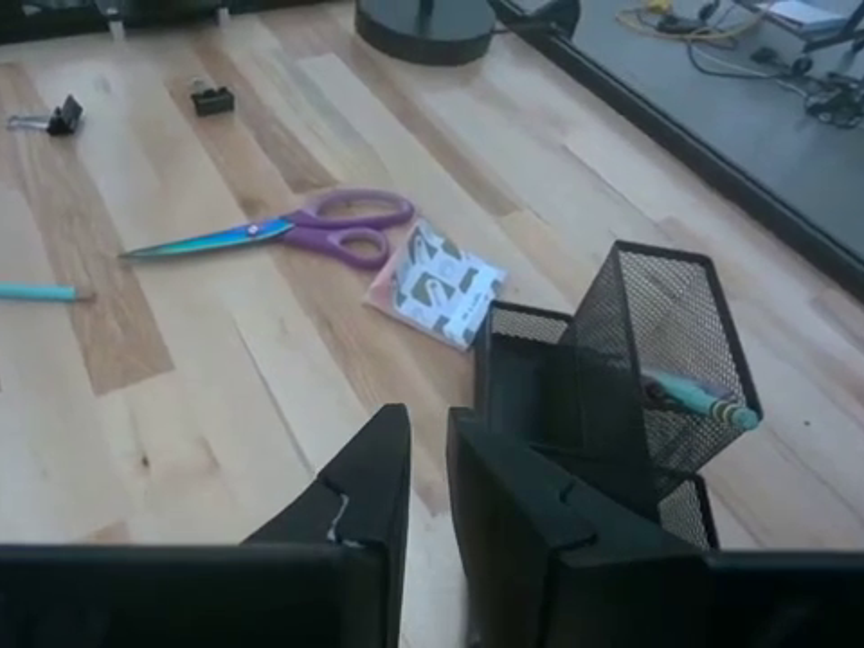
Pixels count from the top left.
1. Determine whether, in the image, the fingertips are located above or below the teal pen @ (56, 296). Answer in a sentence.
The fingertips appear below the teal pen @ (56, 296) in the image.
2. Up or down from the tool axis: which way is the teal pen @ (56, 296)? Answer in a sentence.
For pointing at the teal pen @ (56, 296), the required vertical shift in the gripper's own frame is down.
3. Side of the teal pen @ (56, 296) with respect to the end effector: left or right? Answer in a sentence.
From the hand's current position, the teal pen @ (56, 296) is to the left.
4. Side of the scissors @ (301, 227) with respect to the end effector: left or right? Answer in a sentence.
From the hand's current position, the scissors @ (301, 227) is to the left.
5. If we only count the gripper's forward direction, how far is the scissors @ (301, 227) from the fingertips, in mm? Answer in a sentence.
Only counting the approach direction, the scissors @ (301, 227) is forward of the fingertip plane by 324 mm.
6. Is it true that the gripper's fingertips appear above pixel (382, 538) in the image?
Yes.
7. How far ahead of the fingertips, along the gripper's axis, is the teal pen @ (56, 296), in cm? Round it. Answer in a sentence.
The along-axis distance from the fingertips to the teal pen @ (56, 296) works out to 25 cm.
